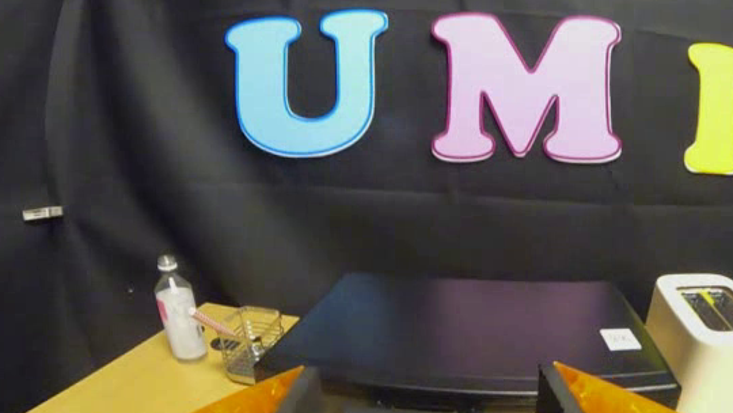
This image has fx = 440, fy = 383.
viewer distance to the white toaster @ (713, 347) = 0.329 m.
viewer distance to the small bottle @ (178, 311) = 0.586 m.
viewer distance to the toaster oven @ (471, 349) = 0.323 m.
viewer distance to the spot at (265, 133) = 0.825 m.
